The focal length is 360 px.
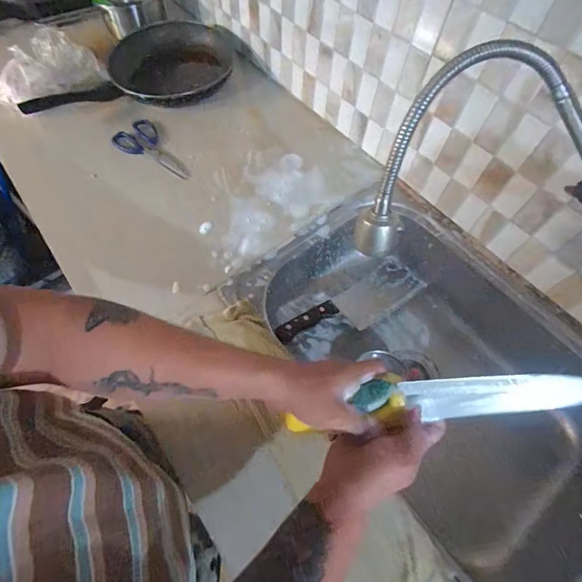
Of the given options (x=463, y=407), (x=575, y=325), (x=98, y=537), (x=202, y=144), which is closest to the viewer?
(x=98, y=537)

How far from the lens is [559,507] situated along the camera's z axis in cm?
54.9

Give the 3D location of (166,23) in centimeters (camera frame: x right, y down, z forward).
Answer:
(-30.2, -64.5, 81.3)

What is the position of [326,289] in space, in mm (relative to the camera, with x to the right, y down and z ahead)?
(72, -7, 738)

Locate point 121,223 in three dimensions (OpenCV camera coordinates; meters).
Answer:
(-0.395, -0.160, 0.819)

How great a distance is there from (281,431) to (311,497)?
0.122 meters

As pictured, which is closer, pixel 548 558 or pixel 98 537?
pixel 98 537

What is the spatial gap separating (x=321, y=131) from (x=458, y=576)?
0.747m

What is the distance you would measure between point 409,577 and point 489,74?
0.613 m

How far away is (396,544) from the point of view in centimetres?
45.2

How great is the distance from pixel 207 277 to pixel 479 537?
0.581 metres

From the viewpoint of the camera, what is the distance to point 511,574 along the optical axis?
1.685 feet

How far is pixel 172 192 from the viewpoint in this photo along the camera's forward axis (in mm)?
685

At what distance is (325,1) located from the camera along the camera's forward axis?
573 millimetres

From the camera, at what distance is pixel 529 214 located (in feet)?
1.721

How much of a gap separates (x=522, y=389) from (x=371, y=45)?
1.759 feet

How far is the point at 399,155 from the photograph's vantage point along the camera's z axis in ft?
1.171

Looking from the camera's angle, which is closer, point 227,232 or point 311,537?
point 311,537

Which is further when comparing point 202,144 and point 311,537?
point 202,144

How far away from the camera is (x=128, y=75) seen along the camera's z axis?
2.775 feet

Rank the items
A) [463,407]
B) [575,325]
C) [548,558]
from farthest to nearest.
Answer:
[575,325] → [548,558] → [463,407]

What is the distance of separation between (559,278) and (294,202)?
0.440 meters

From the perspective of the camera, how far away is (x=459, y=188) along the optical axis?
0.597 metres
